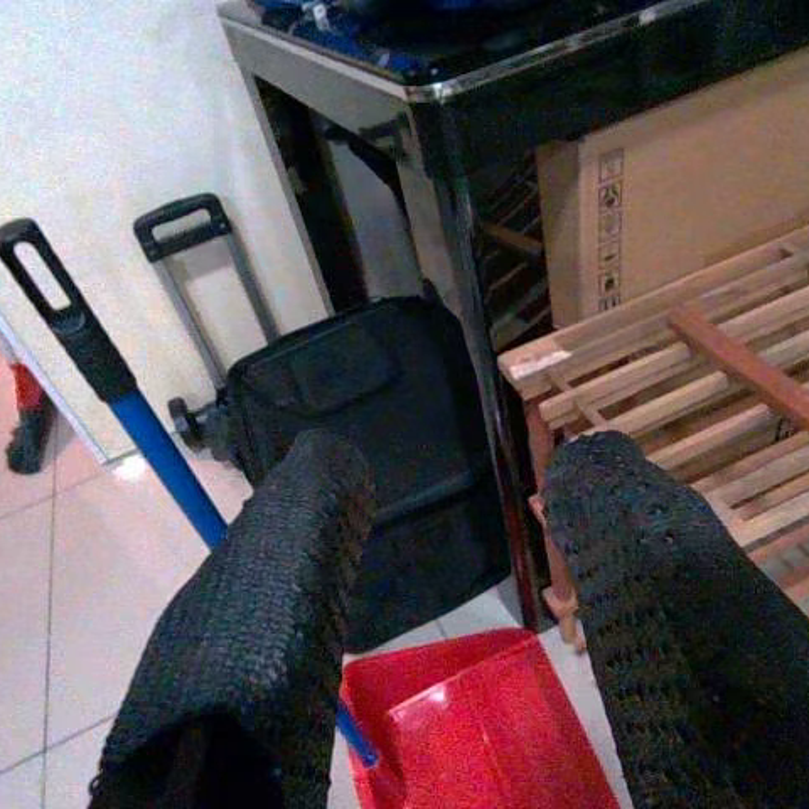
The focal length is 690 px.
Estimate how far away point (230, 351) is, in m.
1.30
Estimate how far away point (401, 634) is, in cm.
93.1
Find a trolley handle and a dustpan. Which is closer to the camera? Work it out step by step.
Trolley handle: pixel (155, 248), depth ~ 109.6 cm
Dustpan: pixel (471, 723), depth ~ 81.8 cm
Compare the depths: 81.8 < 109.6
Answer: dustpan
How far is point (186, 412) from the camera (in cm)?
126.3
